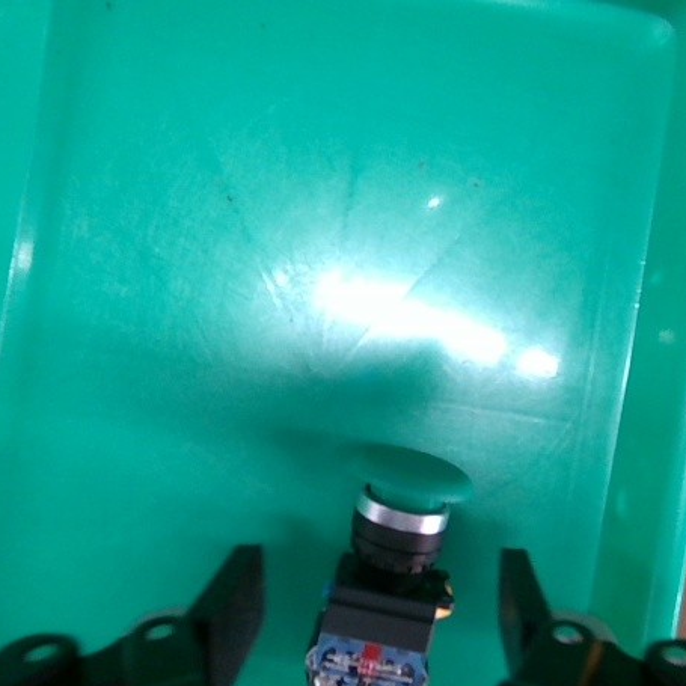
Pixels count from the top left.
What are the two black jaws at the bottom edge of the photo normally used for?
Gripping and picking things up

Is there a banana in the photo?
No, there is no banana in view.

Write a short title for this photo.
Push button in a green tray

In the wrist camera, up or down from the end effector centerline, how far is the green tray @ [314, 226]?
Offset is 102 mm up.

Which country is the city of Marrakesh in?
Morocco

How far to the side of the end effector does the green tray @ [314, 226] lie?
Close to 26 mm to the left.

